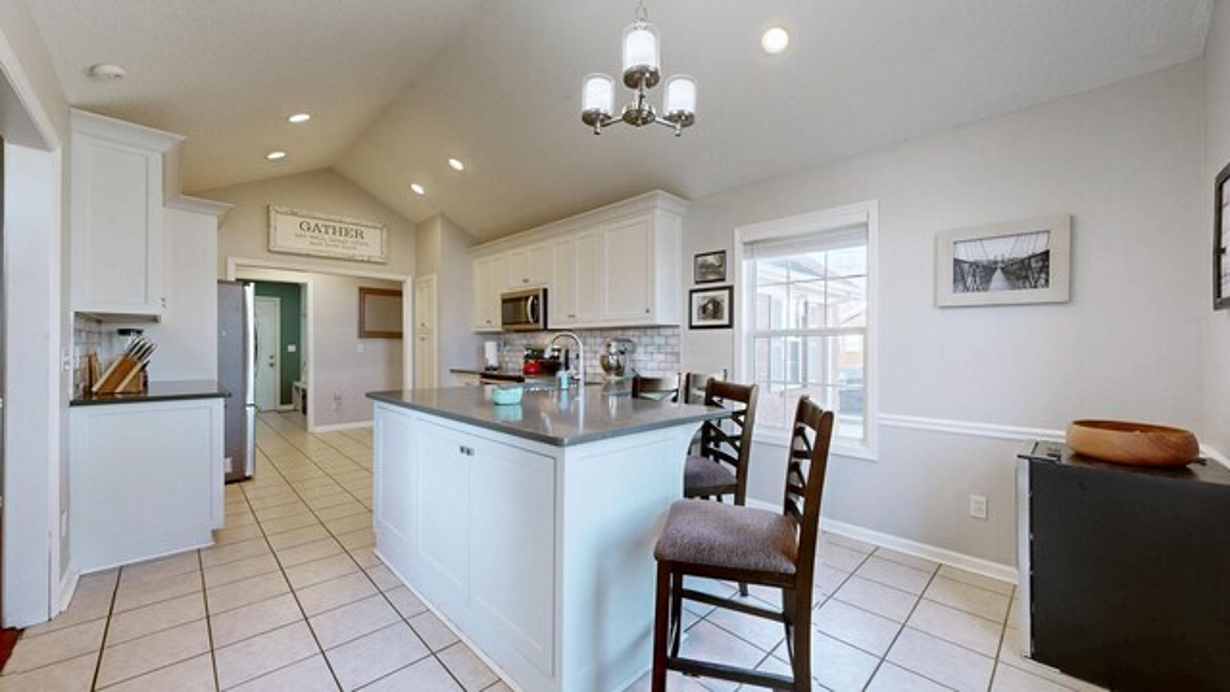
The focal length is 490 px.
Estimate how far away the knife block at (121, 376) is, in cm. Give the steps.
Opposite edges: (132, 358), (99, 395)
Real size ≈ 28.8 cm
Size in pixels = sqrt((132 - 99)^2 + (395 - 358)^2) = 50 px
Depth = focal length * real size / size in pixels = 490 * 28.8 / 50 = 282.2 cm
